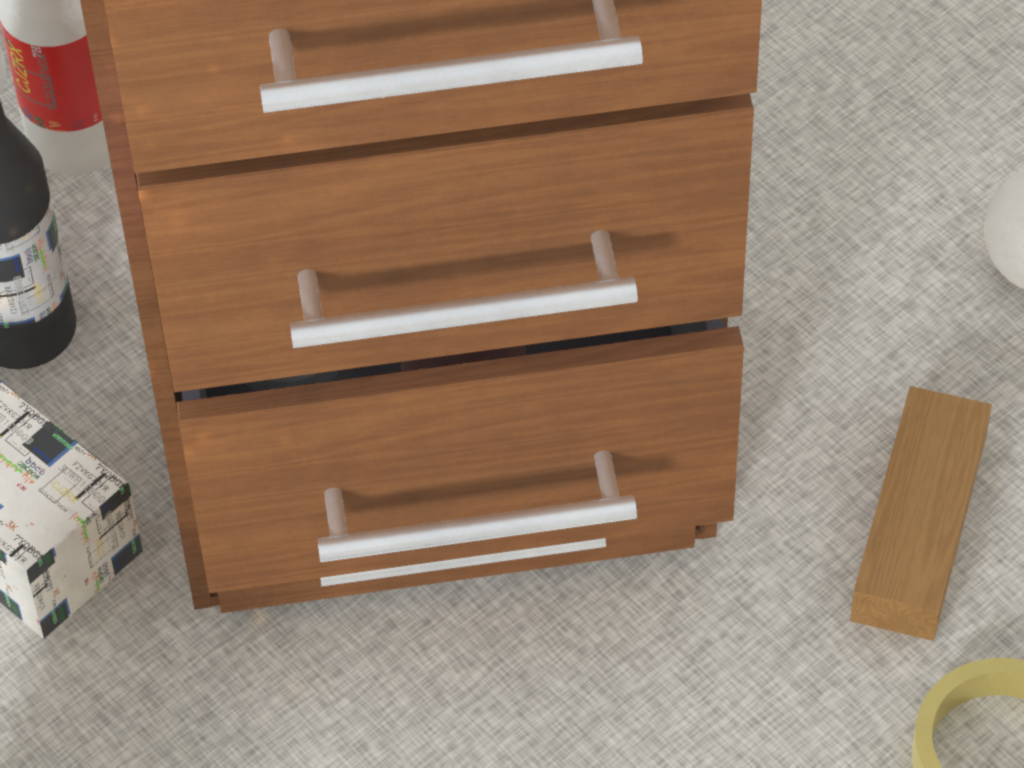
[INFO] sensor-to-block at column 920, row 513 distance: 1.82 m
[INFO] sensor-to-point at column 186, row 143 distance: 1.37 m
[INFO] sensor-to-point at column 177, row 61 distance: 1.33 m
[INFO] sensor-to-point at column 837, row 698 distance: 1.80 m
[INFO] sensor-to-point at column 597, row 370 distance: 1.54 m
[INFO] sensor-to-point at column 373, row 235 distance: 1.45 m
[INFO] closer one (the point at column 694, row 544, the point at column 443, row 168): The point at column 443, row 168
